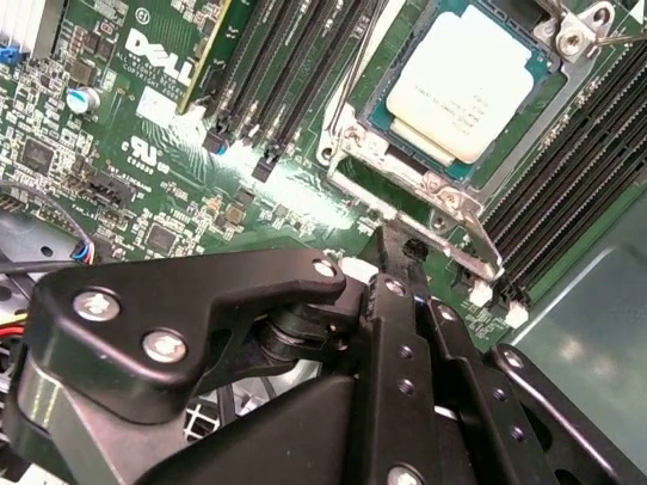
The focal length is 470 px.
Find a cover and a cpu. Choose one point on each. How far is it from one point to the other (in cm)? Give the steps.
Cover: pixel (437, 191), depth ≈ 19.4 cm
Cpu: pixel (468, 79), depth ≈ 16.9 cm
Offset across the image ≈ 3.6 cm
Depth offset = 19.4 - 16.9 = 2.5 cm
Straight-line distance = √(offset across the image² + depth offset²) = √(3.6² + 2.5²) = 4.4 cm
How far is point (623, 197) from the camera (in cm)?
19.6
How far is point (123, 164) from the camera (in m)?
0.20
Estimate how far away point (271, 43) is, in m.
0.17
